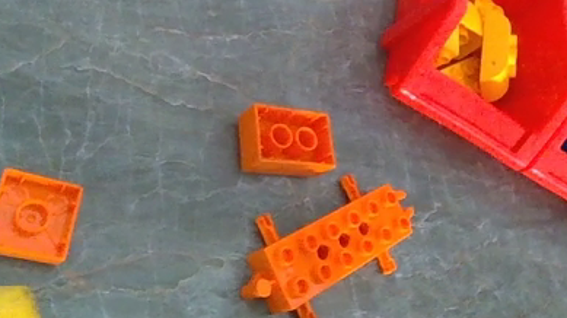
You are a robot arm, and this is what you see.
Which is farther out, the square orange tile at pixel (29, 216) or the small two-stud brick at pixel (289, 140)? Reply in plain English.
Out of the square orange tile at pixel (29, 216) and the small two-stud brick at pixel (289, 140), the one further from the camera is the small two-stud brick.
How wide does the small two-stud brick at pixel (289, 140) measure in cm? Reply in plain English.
Width-wise, the small two-stud brick at pixel (289, 140) comes in at 3.6 cm.
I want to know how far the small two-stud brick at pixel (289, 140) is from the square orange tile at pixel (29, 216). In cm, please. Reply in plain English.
The direct distance between the small two-stud brick at pixel (289, 140) and the square orange tile at pixel (29, 216) works out to 12.8 cm.
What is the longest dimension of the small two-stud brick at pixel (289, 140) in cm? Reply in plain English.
End to end, the small two-stud brick at pixel (289, 140) spans about 5.3 cm.
